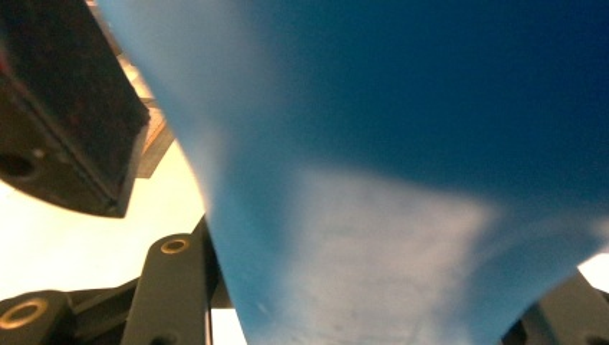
Is the surface at <107, 324> nearer to the point the photo was taken from than the surface at <173, 226>?
Yep.
which one closer to camera, the surface at <186, 265> or the surface at <85, 252>?
surface at <186, 265>
Range to the surface at <118, 312>? Answer in millimeters.
64
camera to the surface at <325, 223> distance pls
Answer in millimeters.
61
How far is the surface at <122, 314> from where the picture was taken? Answer in millimeters.
64
how far away is the surface at <173, 226> from the surface at <122, 314>
Answer in millimeters.
1246
